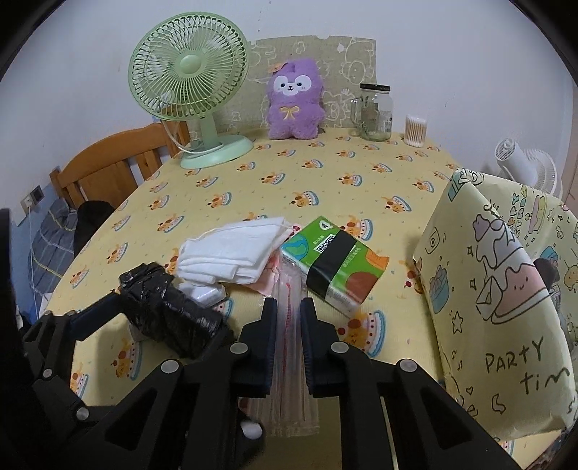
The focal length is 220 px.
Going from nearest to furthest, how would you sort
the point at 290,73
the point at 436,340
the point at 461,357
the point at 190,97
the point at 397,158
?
the point at 461,357 → the point at 436,340 → the point at 190,97 → the point at 397,158 → the point at 290,73

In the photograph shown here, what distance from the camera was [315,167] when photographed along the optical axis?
1.136ft

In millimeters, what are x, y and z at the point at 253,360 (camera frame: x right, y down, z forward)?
(-13, 41, 73)

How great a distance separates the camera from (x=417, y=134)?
41.5 centimetres

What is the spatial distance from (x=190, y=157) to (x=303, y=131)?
0.851 ft

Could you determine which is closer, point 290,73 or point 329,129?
point 290,73

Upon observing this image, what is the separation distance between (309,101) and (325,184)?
0.28 meters

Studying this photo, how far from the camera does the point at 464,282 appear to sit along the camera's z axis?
9.5cm

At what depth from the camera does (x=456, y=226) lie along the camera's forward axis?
106 millimetres

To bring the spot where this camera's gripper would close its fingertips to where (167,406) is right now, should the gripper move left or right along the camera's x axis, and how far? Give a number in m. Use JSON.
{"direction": "left", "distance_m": 0.036}

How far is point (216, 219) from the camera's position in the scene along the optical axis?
0.26 meters

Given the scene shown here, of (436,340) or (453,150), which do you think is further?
(453,150)

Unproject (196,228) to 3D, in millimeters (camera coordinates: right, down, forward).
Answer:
(-110, -25, 254)

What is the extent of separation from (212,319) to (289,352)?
0.167 ft

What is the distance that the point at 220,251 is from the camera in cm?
15.4

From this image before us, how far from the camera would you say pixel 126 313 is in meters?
0.13

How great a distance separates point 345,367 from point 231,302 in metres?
0.12

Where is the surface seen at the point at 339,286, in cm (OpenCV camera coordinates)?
(3.5, 2.5, 14.5)

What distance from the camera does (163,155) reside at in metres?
0.62

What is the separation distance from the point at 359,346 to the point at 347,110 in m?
0.59

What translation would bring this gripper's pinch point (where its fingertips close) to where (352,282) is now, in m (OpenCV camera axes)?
(0.043, -0.014, 0.016)

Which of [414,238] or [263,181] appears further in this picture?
[263,181]

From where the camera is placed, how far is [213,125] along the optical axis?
415 mm

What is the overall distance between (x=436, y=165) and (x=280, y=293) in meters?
0.41

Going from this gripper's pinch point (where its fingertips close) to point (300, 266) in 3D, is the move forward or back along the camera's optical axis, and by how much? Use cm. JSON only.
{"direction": "forward", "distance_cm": 2.9}

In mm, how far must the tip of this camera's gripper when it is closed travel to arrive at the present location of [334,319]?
44

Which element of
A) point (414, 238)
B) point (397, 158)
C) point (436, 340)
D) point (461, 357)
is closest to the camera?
point (461, 357)
